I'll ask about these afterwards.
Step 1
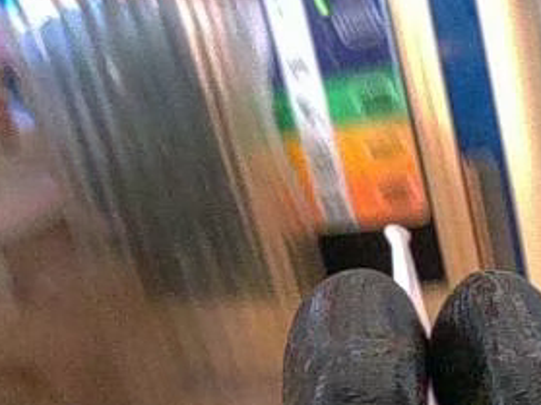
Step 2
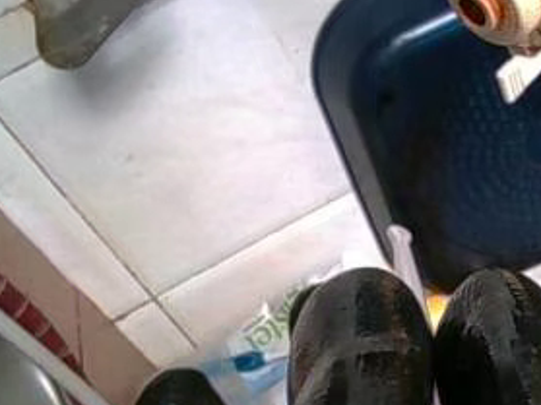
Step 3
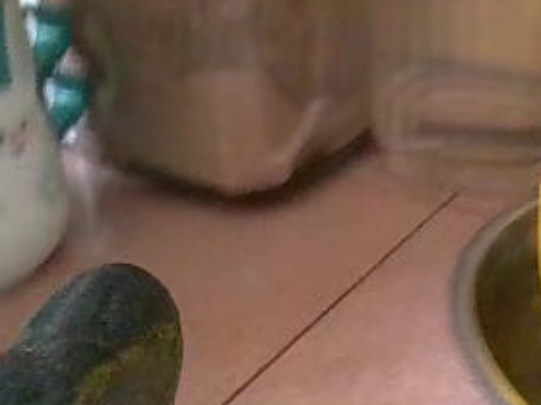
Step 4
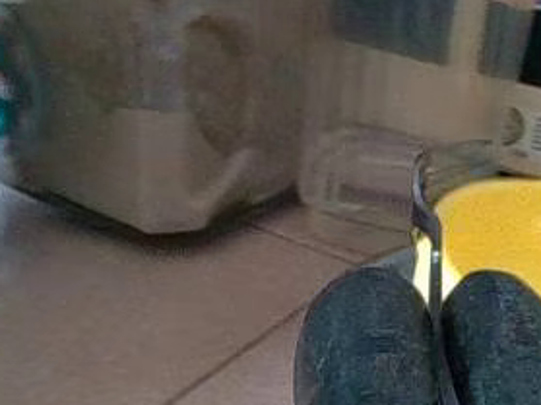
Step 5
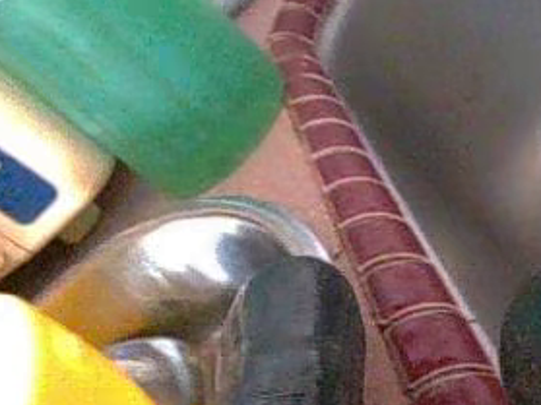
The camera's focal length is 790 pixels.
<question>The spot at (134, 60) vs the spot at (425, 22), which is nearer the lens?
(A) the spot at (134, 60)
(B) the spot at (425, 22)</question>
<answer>A</answer>
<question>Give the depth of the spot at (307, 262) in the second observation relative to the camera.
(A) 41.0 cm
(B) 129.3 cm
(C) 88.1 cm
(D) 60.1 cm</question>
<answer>D</answer>
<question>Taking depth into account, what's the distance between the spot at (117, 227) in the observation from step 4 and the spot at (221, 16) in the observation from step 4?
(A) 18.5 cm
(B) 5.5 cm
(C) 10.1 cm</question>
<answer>C</answer>
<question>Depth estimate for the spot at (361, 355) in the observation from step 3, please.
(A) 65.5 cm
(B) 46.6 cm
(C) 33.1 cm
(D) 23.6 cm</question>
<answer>D</answer>
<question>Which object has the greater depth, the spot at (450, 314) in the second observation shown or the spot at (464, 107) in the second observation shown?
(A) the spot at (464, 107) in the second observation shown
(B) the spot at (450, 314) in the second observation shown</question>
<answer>A</answer>
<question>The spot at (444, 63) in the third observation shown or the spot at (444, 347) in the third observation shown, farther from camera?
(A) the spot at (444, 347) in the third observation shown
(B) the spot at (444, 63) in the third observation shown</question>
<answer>B</answer>
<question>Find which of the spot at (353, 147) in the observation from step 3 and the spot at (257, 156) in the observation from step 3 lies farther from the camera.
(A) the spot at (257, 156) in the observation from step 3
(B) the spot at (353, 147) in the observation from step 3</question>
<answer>B</answer>
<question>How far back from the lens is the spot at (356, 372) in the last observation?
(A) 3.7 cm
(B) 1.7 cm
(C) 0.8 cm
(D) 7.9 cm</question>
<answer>D</answer>
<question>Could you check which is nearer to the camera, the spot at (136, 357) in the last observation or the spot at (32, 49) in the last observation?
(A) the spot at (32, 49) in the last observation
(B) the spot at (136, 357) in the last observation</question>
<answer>B</answer>
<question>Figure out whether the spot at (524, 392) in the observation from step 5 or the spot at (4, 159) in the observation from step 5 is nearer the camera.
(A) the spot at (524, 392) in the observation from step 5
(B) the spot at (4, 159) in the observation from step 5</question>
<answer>A</answer>
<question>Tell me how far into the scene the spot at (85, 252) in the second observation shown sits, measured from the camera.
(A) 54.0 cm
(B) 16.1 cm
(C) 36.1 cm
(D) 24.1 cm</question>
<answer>A</answer>
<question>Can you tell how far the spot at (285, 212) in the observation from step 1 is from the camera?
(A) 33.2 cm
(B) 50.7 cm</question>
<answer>A</answer>
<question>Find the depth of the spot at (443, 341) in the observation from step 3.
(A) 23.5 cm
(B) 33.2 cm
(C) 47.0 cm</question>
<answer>A</answer>
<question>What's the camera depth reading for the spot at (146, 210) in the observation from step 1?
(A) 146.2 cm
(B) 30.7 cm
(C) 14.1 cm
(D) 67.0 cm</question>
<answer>B</answer>
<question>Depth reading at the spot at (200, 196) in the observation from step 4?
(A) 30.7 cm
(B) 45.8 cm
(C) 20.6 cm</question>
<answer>A</answer>
